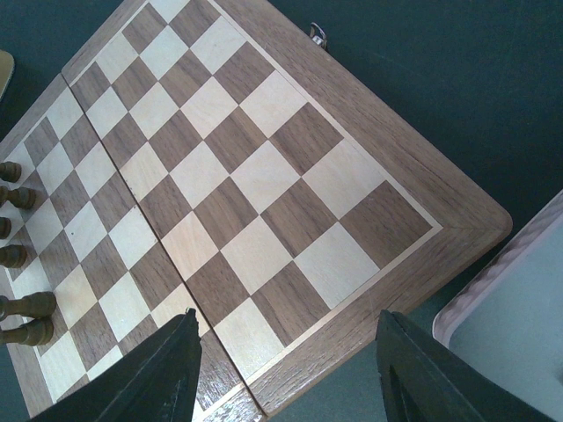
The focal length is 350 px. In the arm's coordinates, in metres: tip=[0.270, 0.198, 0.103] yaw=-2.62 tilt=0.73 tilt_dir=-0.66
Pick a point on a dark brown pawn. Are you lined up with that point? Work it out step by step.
Dark brown pawn: at (14, 254)
Spot straight below the gripper: (337, 313)
Error right in the picture ≈ -0.226 m
Error up in the picture ≈ 0.034 m
Picture right, in the arm's axes = (cos(yaw), sin(yaw)) = (cos(-2.62), sin(-2.62)) = (-0.867, -0.498)
Picture up, in the arm's axes = (-sin(yaw), cos(yaw)) = (0.498, -0.867)
Move = error right × picture right + error up × picture up = -0.226 × (-0.867, -0.498) + 0.034 × (0.498, -0.867) = (0.213, 0.083) m
Target = tip + move = (0.270, 0.198) + (0.213, 0.083) = (0.483, 0.281) m
Length of the move = √(0.213² + 0.083²) = 0.229 m
Lined up (within 0.02 m)? 0.229 ≥ 0.02, so no
